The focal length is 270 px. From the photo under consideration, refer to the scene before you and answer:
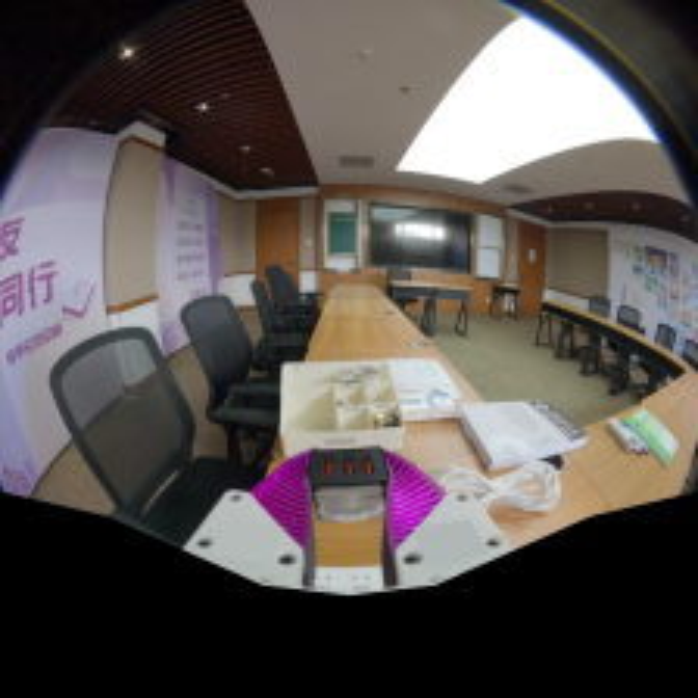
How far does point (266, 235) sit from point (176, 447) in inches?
211.33

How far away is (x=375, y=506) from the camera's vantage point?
12.6 cm

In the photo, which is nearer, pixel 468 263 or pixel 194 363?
pixel 194 363

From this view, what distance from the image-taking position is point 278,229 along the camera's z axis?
5.178m

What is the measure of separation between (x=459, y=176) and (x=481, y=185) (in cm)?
66.0

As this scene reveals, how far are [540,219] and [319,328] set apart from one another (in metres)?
7.027

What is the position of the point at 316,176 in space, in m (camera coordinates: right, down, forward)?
(-0.611, -3.168, 4.280)

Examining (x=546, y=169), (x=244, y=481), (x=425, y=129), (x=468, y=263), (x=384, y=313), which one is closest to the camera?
(x=244, y=481)

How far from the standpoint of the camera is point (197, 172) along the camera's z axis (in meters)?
2.850

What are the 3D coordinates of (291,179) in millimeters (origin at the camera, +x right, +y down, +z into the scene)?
(-1092, -3172, 4331)

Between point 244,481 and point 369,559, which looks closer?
point 369,559

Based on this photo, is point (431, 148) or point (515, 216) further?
point (515, 216)

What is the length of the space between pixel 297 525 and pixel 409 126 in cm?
329.2

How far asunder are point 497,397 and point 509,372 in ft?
2.359

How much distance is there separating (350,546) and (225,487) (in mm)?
605

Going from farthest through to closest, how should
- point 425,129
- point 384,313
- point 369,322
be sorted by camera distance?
point 425,129, point 384,313, point 369,322

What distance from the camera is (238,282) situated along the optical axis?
15.989 ft

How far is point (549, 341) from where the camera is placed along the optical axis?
12.106ft

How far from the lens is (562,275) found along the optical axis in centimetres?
505.7

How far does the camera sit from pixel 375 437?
0.449 metres

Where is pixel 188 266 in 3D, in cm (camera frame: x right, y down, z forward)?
(-216.3, -109.7, 308.5)

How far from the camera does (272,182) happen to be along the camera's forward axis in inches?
174.14

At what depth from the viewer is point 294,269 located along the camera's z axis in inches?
214.99
